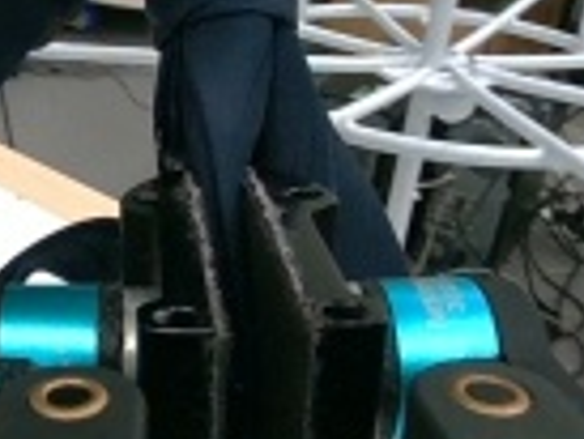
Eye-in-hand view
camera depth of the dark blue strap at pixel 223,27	4.3 inches
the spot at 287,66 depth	4.6 inches
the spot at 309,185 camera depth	4.5 inches
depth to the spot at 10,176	23.1 inches
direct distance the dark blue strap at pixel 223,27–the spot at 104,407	2.2 inches
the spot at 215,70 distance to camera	4.3 inches
